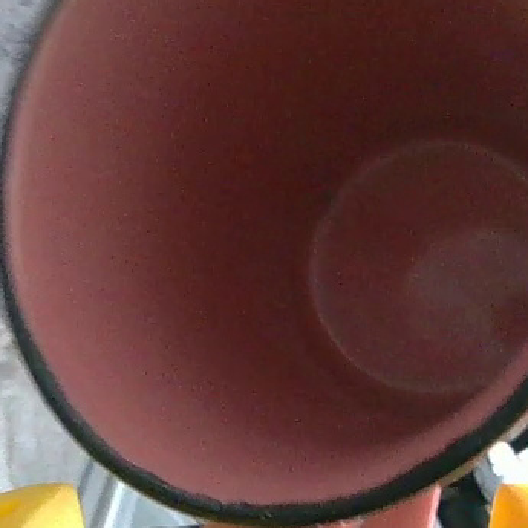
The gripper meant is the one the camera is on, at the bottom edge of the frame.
1. Moving forward 3.1 inches along where it's aimed, does the hand stay short of the mug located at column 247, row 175? (yes/no)
no
2. To get the mug straight ahead of the gripper, up or down in its camera view?
up
3. Sideways move to line up with the mug, please. Give it in inches. Leave out the unit. Positive means right.
-0.3
